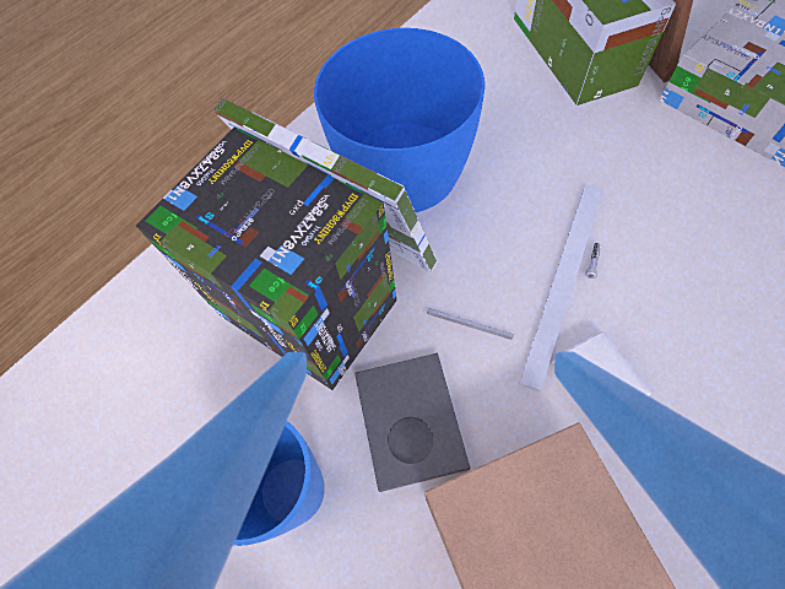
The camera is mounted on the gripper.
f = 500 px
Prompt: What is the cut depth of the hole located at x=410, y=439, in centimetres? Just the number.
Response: 0.5

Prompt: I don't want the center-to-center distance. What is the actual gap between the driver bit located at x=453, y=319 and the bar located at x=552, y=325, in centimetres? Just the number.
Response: 1.3

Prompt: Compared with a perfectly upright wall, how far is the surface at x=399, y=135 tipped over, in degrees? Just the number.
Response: 90

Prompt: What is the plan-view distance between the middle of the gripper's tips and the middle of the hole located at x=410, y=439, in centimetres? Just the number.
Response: 1.5

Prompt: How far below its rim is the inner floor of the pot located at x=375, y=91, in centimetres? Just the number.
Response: 7.9

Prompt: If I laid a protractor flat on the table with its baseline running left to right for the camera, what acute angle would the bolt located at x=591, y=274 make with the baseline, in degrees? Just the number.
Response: 70

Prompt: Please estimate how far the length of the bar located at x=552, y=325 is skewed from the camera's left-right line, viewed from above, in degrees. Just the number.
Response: 67

